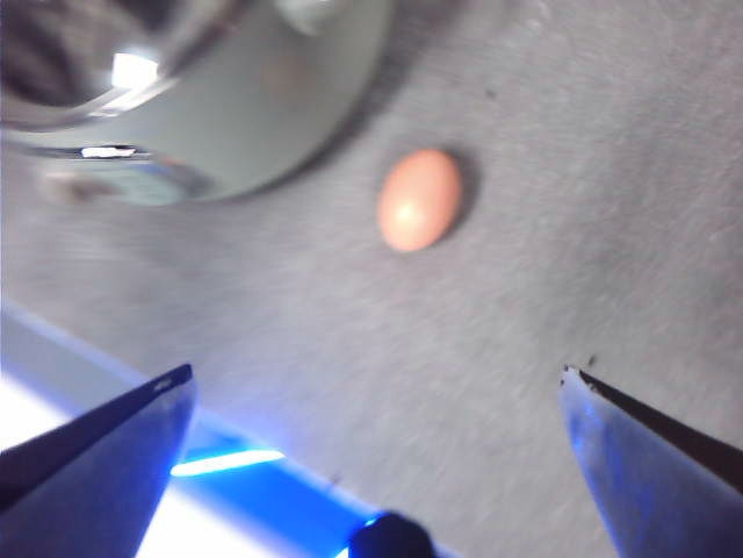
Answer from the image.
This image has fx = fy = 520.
Question: how much further forward from the jaw tips to the egg at (419, 198)
No need to be exact. Reply in plain English.
Answer: Along the gripper's pointing direction, the egg at (419, 198) lies ahead of the fingertips by 17 centimeters.

Question: The egg at (419, 198) sideways from the fingers: how far? No need to be exact. Reply in plain English.
Answer: The horizontal offset in the image from the tool tip to the egg at (419, 198) is 2 centimeters to the right.

